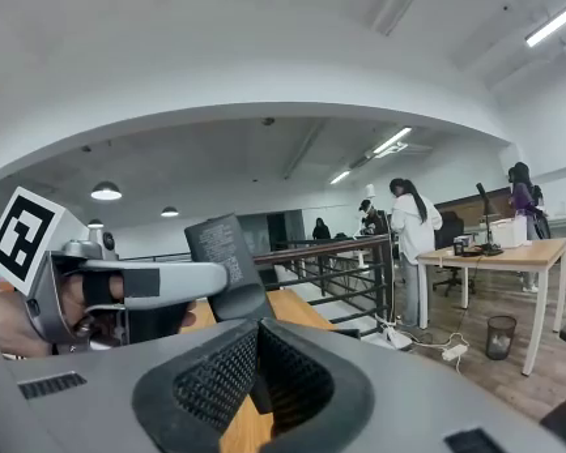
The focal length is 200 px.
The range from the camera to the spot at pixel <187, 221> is 6.0 m.
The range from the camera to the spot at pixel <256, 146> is 4.6 m.
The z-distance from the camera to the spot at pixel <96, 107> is 1.1 m.
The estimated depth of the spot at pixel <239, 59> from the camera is 1.4 m.
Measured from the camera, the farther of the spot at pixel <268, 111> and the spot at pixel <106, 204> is the spot at pixel <106, 204>.
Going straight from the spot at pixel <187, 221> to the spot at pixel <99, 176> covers 3.0 m.
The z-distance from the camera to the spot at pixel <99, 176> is 4.1 m.
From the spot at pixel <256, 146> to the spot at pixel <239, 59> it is 3.2 m.
